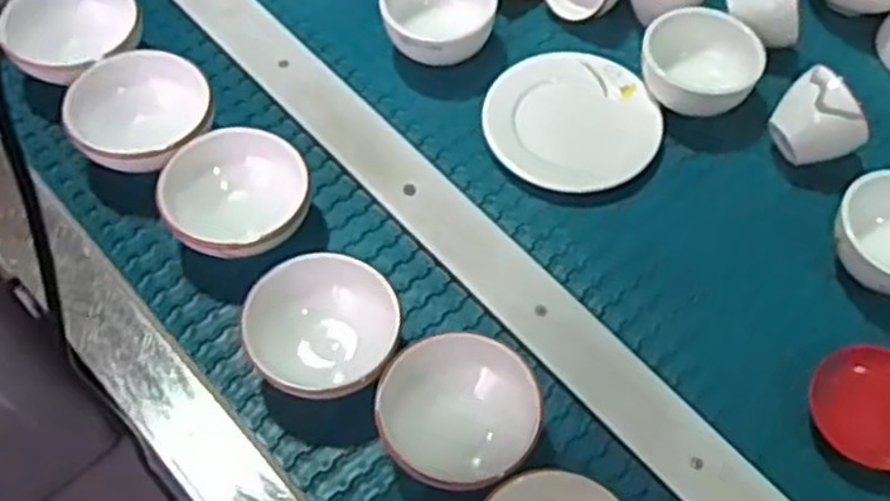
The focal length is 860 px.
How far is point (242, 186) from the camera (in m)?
0.63
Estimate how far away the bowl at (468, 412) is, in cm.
60.0
